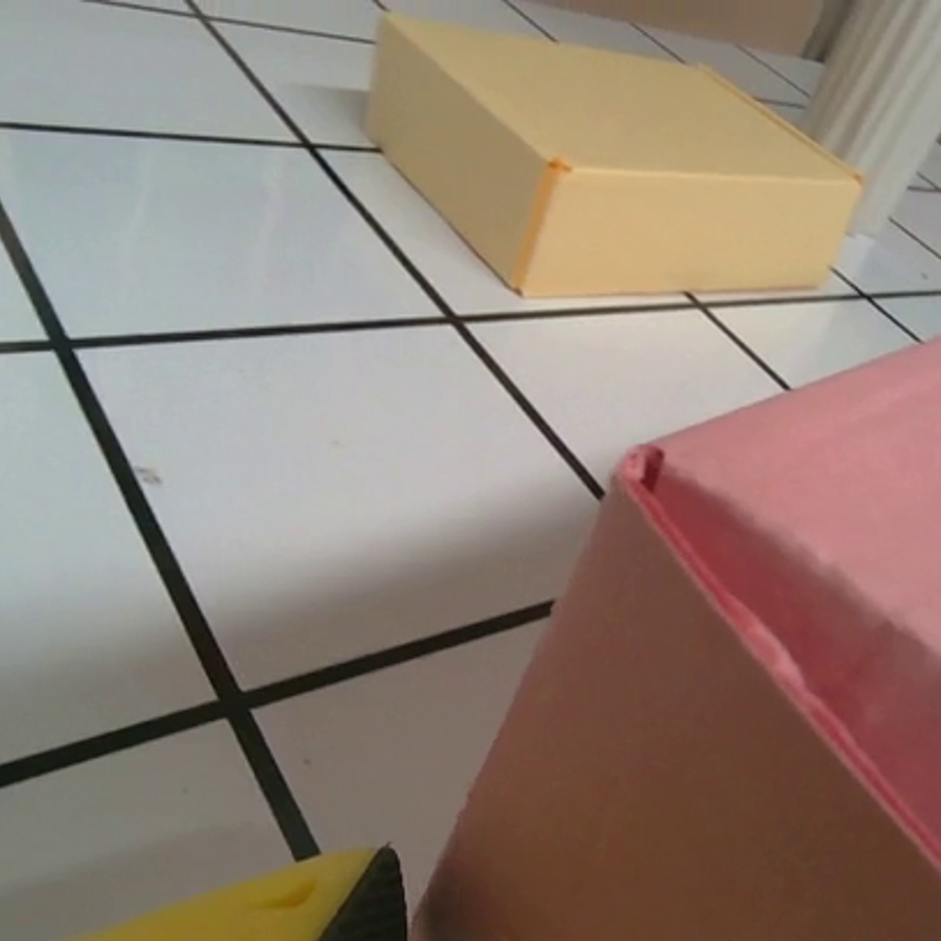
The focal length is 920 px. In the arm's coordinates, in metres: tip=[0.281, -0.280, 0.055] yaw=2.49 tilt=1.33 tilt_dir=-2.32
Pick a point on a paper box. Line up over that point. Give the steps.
Paper box: at (914, 683)
Where the gripper would land: (596, 893)
Offset right in the image ≈ 0.001 m
Offset up in the image ≈ -0.012 m (measured in the arm's xy plane; from this camera angle, the point appears above the landing spot)
Image right, in the arm's axes = (cos(yaw), sin(yaw)) = (cos(2.49), sin(2.49)) = (-0.795, 0.606)
Image up, in the arm's axes = (-sin(yaw), cos(yaw)) = (-0.606, -0.795)
Move = offset right * image right + offset up * image up = 0.001 * (-0.795, 0.606) + (-0.012) * (-0.606, -0.795) = (0.006, 0.010) m
Target = tip + move = (0.281, -0.280) + (0.006, 0.010) = (0.287, -0.270) m
Length of the move = sqrt(0.006^2 + 0.010^2) = 0.012 m
Already lined up (within 0.02 m)? 0.012 < 0.02, so yes
